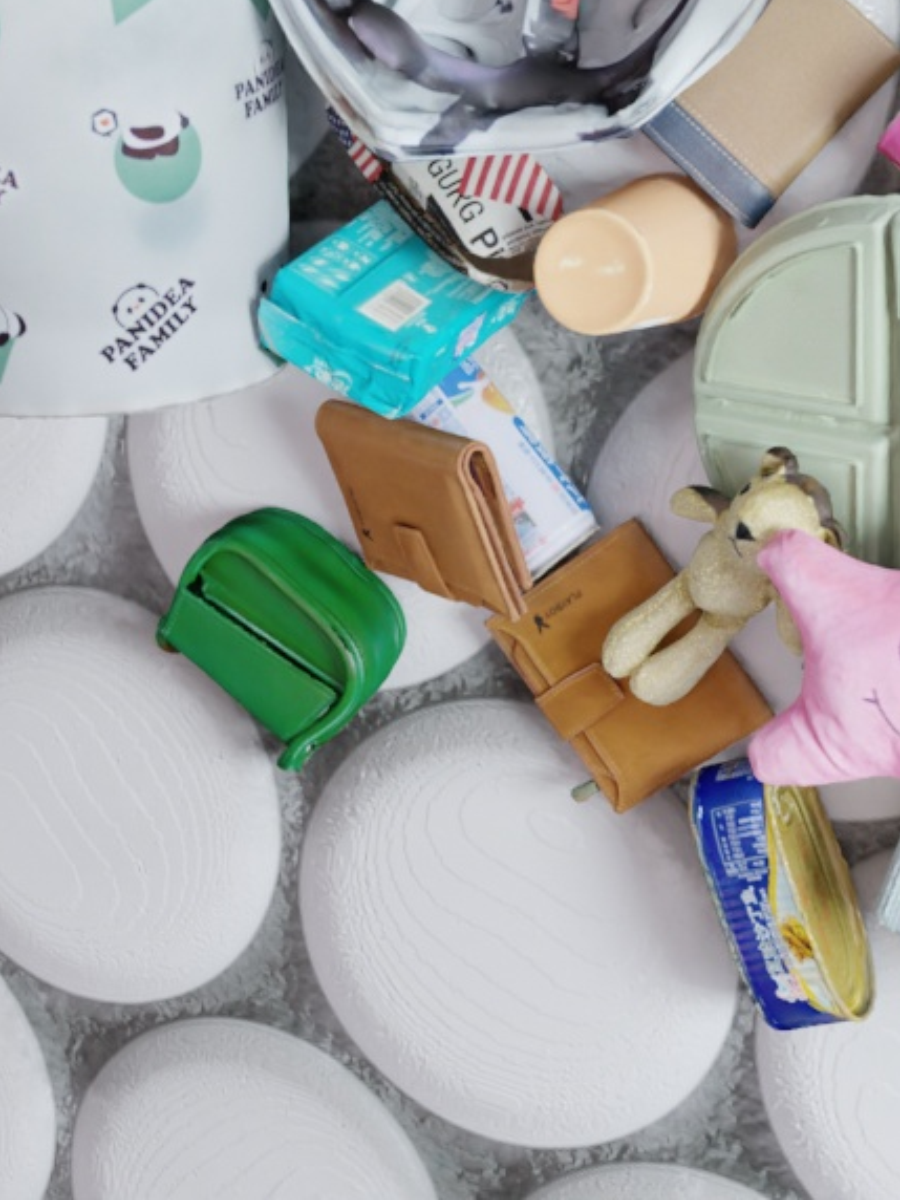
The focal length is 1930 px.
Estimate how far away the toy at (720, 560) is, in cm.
96.2
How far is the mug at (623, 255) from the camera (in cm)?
94.2
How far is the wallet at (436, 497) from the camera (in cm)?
102.2
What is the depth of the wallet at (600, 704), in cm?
103.9
